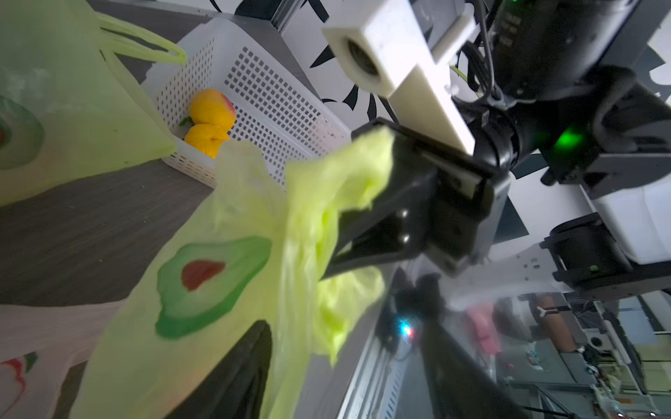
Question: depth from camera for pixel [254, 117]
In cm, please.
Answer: 48.3

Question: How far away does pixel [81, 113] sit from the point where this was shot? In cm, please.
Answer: 15.5

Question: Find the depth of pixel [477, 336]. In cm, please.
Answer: 85.2

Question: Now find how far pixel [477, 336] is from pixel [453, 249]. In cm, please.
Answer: 93.6

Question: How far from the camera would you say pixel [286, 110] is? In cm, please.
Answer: 48.9

